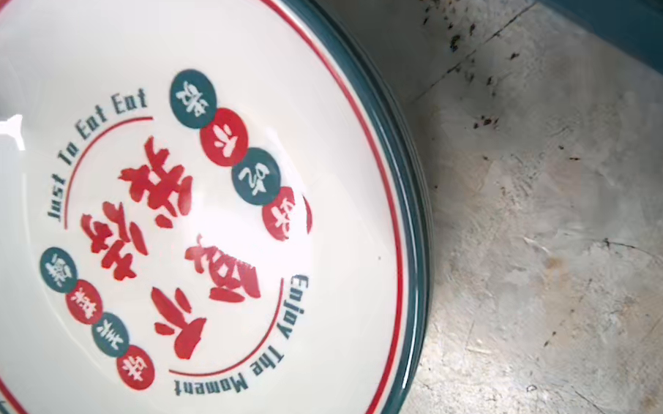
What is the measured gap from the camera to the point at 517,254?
0.170 metres

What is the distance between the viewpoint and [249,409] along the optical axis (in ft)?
0.618

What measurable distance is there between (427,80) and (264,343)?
0.343 feet

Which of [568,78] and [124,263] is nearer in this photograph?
[568,78]

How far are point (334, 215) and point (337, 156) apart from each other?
0.062ft

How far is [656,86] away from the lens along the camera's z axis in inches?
5.80

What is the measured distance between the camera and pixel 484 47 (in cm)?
15.9

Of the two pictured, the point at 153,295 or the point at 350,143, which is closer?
the point at 350,143

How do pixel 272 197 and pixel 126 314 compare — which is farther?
pixel 126 314

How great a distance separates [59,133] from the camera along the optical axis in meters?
0.187

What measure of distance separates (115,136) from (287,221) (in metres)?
0.072

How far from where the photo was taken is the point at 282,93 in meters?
0.150

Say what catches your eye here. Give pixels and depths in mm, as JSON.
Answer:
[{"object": "top plate", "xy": [170, 201], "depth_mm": 180}]

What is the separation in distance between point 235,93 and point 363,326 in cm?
8.1

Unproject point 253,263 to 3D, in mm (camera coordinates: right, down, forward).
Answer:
(-27, 19, 175)

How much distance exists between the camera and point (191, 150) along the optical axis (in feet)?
0.566

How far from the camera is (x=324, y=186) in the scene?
15.5cm

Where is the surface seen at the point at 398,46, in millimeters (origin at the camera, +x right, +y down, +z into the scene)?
(23, -51, 168)
